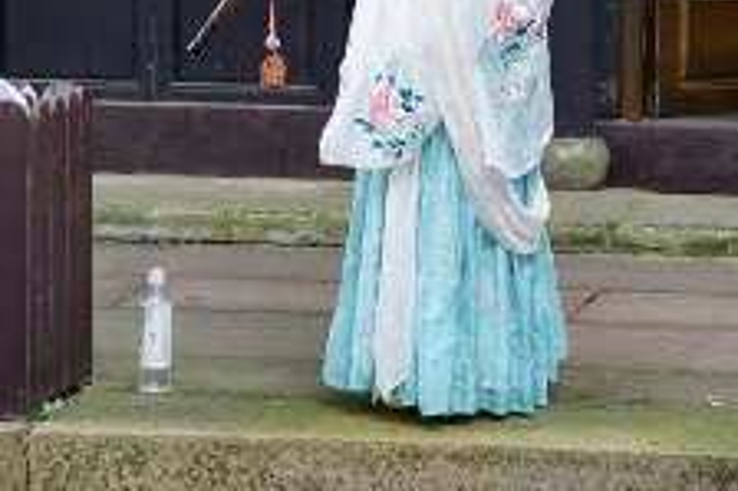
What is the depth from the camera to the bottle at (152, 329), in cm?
820.4
